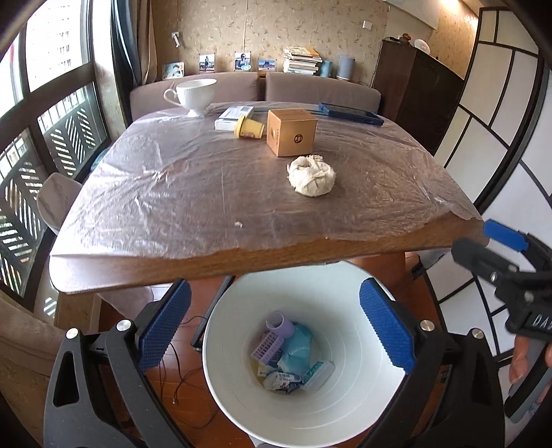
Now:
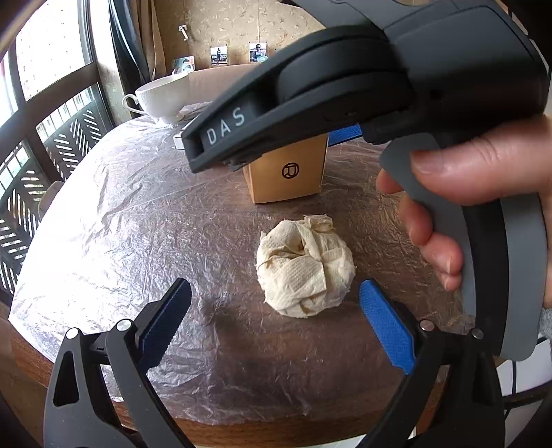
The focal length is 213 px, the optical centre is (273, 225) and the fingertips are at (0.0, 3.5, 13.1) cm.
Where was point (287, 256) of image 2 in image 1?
[305, 166]
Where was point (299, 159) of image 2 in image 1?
[302, 132]
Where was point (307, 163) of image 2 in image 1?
[306, 135]
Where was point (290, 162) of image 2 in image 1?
[298, 133]
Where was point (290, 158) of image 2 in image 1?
[298, 131]
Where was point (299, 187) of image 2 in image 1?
[302, 148]
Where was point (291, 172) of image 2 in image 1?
[298, 139]
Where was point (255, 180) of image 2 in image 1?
[280, 142]
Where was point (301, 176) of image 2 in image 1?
[303, 142]
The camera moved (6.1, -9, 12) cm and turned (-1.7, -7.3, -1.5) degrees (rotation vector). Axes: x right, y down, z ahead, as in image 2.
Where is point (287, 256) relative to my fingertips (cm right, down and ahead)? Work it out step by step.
In image 1: (305, 166)
Lens distortion: small
Without the rotation = (305, 166) rotated by (1.7, 7.3, 1.5) degrees = (336, 159)
Disparity in y = 159 - 256 = -97 px
Pixels from centre = 159 - 225 = -66 px
Depth = (focal length * move down - pixels from centre * move ahead) / disparity = (213 * (-9) - (-66) * 12) / (-97) = (-1917 - (-792)) / (-97) = -1125 / (-97) = 11.6 cm
Right of the camera = (x - centre x) * depth / focal length = (287 - 273) * 11.6 / 213 = 0.8 cm
Down from the camera = (y - centre y) * depth / focal length = (256 - 225) * 11.6 / 213 = 1.7 cm
From the fingertips = (right, down, depth) - fingertips = (0.8, 1.7, 11.6) - (0.0, 3.5, 13.1) = (0.8, -1.8, -1.5) cm
Between the fingers? no
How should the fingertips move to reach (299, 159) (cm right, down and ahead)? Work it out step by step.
In image 1: (302, 132)
Lens distortion: too large to triangulate
Depth: about 13.9 cm
Right of the camera: about 1.7 cm
Down from the camera: about -4.5 cm
From the fingertips = (right, down, depth) - fingertips = (1.7, -4.5, 13.9) - (0.0, 3.5, 13.1) = (1.7, -8.0, 0.8) cm
Between the fingers? no
